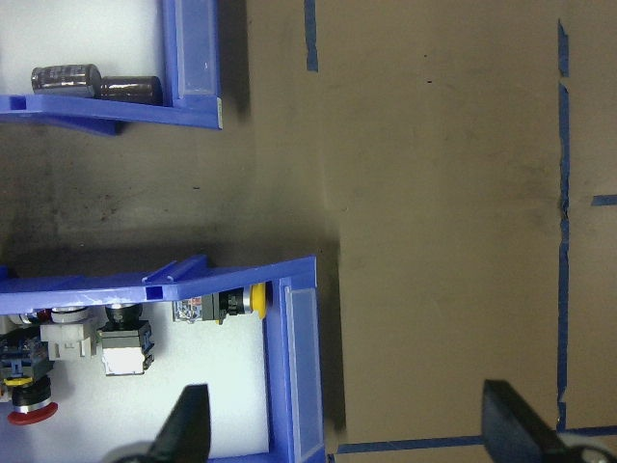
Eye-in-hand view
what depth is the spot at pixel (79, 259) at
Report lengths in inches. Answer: 17 inches
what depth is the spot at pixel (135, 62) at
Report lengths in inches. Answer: 16 inches
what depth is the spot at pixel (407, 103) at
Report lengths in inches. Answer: 17 inches
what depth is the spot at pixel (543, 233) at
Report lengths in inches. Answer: 17 inches
